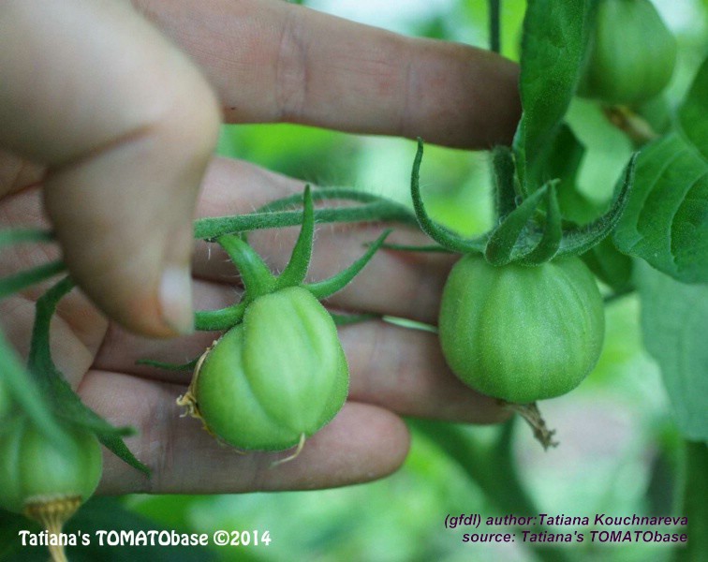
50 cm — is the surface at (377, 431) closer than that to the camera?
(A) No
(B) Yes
B
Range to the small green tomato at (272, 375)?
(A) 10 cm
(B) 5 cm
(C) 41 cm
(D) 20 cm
D
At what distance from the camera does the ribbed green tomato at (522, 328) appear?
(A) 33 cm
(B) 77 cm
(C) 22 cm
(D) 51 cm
C
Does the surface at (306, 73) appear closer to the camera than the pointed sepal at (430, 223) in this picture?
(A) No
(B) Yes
A
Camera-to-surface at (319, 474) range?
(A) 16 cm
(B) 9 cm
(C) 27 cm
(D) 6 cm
C
